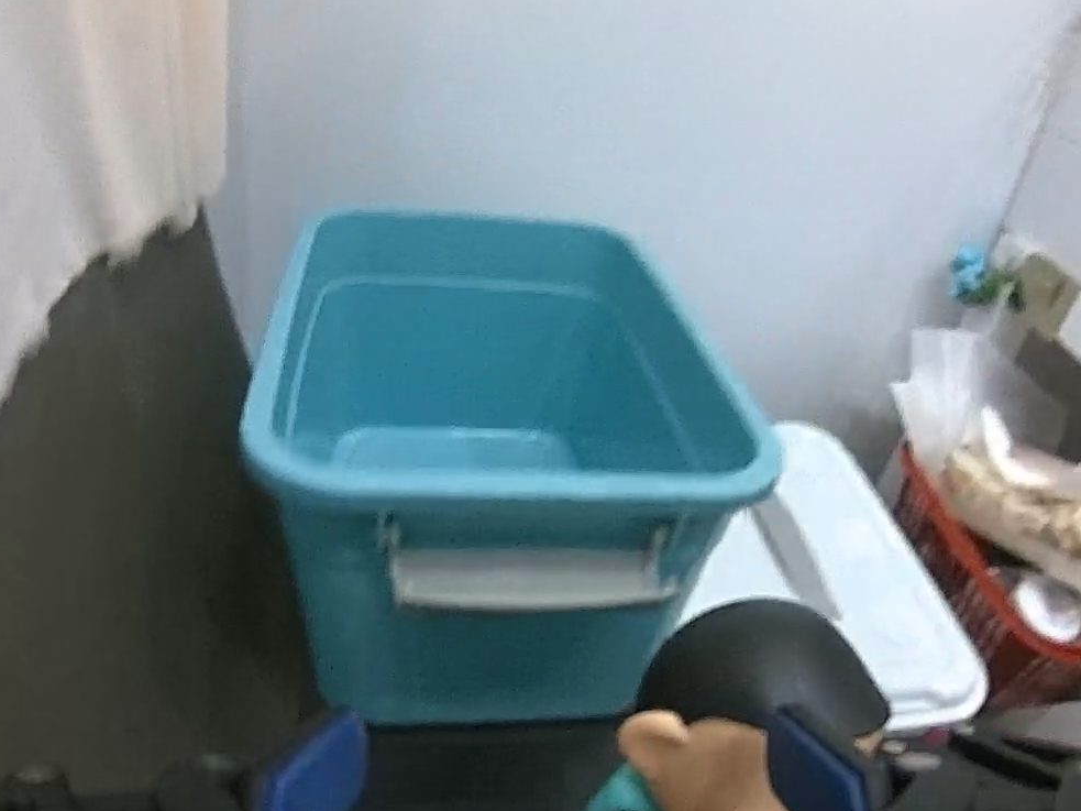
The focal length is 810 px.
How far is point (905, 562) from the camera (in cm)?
48.2
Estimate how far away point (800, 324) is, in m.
0.604
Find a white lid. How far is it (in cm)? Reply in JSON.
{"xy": [848, 557], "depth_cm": 47.8}
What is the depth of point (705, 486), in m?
0.278
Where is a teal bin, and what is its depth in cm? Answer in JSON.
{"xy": [494, 433], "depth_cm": 54.5}
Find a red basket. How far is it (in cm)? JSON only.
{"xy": [1025, 666], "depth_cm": 44.2}
